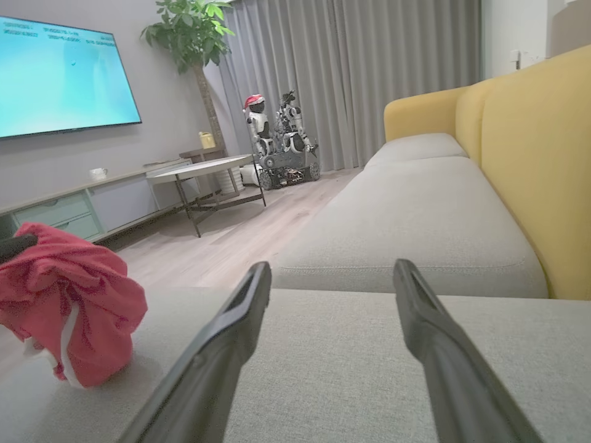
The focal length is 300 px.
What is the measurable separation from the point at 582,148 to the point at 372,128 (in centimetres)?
333.3

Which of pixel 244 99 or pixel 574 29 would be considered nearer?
pixel 574 29

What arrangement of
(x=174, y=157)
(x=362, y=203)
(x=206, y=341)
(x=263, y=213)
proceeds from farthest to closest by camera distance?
(x=174, y=157)
(x=263, y=213)
(x=362, y=203)
(x=206, y=341)

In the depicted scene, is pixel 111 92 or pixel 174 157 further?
pixel 174 157

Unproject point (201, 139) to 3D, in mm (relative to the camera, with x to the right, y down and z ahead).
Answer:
(-932, -818, 3238)

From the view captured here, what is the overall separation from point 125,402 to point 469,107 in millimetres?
1846

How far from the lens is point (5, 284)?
0.935ft

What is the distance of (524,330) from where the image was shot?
0.939 ft

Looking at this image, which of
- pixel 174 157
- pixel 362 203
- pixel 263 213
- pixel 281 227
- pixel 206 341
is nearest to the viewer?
pixel 206 341

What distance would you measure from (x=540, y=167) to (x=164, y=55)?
3527mm

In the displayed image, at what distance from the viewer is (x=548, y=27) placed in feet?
4.188

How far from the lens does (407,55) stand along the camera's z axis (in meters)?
3.184

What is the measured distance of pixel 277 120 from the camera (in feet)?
12.086

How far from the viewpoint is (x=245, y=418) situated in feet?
0.870

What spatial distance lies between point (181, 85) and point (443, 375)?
3.843 m

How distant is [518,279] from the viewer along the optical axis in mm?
487

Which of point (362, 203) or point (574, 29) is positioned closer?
point (362, 203)

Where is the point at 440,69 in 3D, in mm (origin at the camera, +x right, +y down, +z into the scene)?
(1496, -1577, 3101)

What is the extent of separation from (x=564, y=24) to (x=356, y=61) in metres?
2.477

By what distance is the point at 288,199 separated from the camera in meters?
2.823

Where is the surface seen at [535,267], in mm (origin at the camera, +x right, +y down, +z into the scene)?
(435, 81, 498)

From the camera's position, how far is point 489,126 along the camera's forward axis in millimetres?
1093

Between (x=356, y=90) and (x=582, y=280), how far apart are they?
11.371 feet
